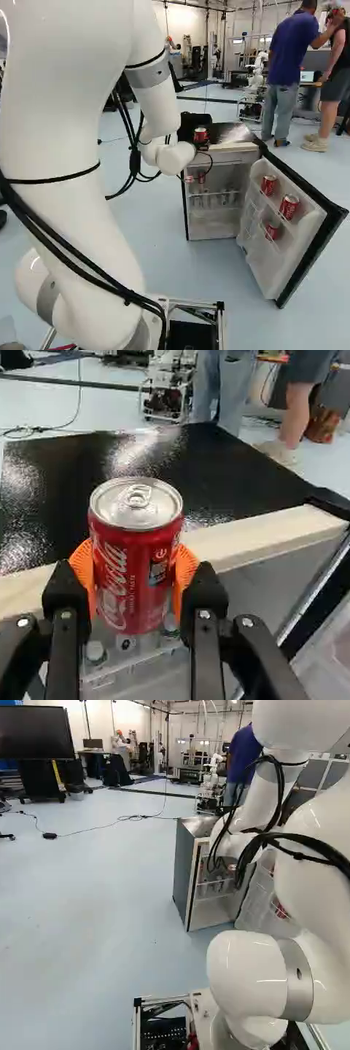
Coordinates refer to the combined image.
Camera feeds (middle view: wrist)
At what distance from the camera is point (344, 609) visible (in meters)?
0.37

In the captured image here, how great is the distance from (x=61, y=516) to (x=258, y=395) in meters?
3.52

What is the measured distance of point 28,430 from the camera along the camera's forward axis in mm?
2385

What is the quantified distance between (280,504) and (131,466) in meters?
0.24

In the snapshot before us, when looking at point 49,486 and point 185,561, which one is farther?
point 49,486

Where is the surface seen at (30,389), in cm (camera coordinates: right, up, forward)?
(-208.0, 196.0, 344.7)

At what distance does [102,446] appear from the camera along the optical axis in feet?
1.62

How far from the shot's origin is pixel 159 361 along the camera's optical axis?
2561 mm

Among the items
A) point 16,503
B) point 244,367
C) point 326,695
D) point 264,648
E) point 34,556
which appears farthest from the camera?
point 244,367

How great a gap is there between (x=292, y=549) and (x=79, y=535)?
0.26 metres

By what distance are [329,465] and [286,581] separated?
94.18 inches

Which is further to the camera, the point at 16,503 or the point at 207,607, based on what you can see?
the point at 16,503

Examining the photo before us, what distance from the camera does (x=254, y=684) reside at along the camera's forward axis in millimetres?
121

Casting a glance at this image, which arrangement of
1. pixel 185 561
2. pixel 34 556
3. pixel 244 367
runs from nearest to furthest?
pixel 185 561
pixel 34 556
pixel 244 367

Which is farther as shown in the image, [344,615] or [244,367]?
[244,367]

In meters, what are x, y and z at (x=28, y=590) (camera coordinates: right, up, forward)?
(-0.139, -0.062, 0.237)

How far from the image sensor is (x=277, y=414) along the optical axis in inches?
131.14

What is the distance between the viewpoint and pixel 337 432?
326.2 centimetres

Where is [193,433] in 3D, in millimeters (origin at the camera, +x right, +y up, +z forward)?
(40, 201, 581)

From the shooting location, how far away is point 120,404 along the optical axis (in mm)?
3275

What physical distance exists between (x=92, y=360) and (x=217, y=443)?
255.04 inches

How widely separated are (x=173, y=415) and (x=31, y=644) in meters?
2.94

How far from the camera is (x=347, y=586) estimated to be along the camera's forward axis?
1.369 feet
